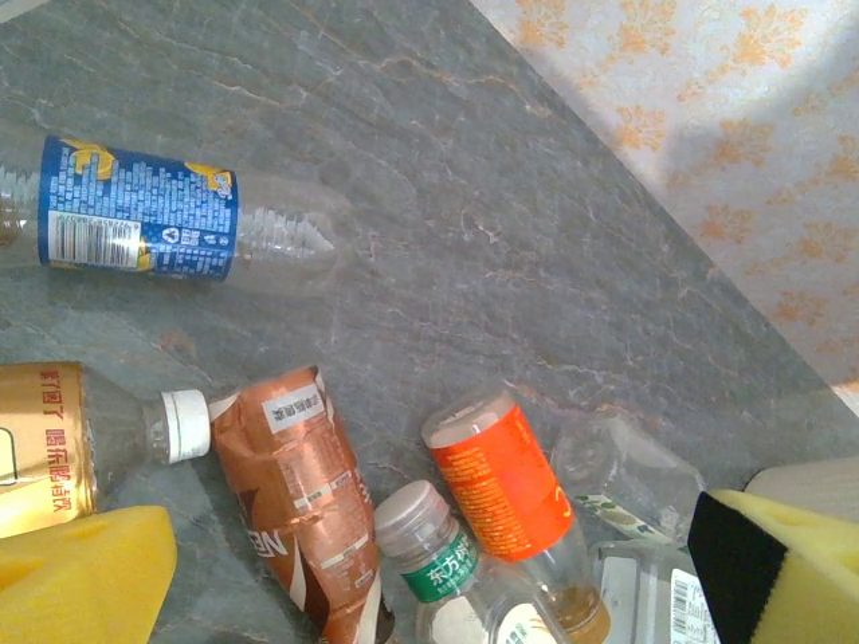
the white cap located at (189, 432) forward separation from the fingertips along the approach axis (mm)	107
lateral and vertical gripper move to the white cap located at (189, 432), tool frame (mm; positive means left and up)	[+100, -65]
